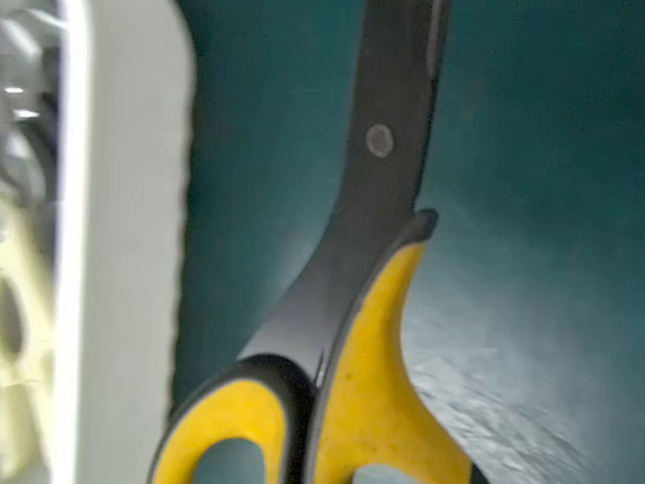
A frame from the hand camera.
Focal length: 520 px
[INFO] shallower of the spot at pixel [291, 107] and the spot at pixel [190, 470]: The spot at pixel [190, 470]
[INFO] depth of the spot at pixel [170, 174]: 21 cm
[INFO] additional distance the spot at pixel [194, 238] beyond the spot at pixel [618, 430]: 6 cm
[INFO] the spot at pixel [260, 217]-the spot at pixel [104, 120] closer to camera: The spot at pixel [104, 120]
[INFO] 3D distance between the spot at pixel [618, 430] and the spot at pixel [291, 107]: 18 cm
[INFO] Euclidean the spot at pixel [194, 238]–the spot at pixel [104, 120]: 7 cm
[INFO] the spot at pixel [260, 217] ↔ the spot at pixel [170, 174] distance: 4 cm
